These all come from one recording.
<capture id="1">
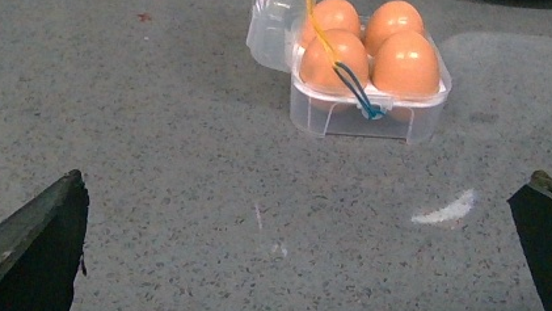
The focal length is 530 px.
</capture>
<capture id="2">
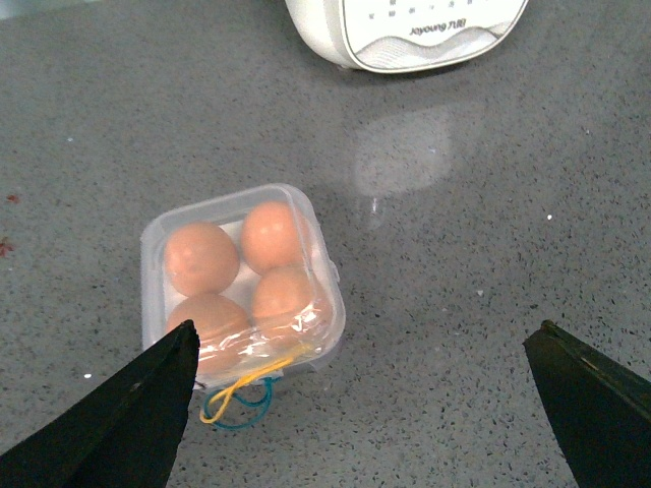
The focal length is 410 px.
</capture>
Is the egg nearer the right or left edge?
left
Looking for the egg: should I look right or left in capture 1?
right
